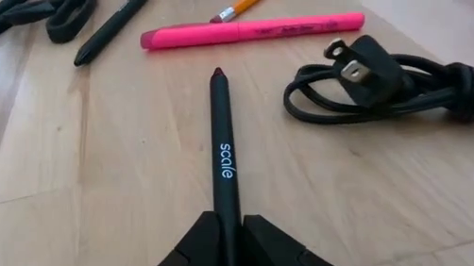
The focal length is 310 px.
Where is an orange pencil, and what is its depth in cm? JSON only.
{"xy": [228, 13], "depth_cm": 19.5}
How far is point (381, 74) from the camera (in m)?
0.12
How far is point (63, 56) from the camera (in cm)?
19.4
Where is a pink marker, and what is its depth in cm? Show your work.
Position in the image: (192, 34)
Opposite edges: (140, 39), (363, 20)
Span in pixels = sqrt((363 - 140)^2 + (39 - 20)^2) = 224 px
Actual span ≈ 12.9 cm
Distance from the camera = focal length * actual span / span in pixels = 310 * 12.9 / 224 = 17.9 cm
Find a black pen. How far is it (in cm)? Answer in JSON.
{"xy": [224, 125], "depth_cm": 12.8}
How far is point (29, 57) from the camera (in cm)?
20.0
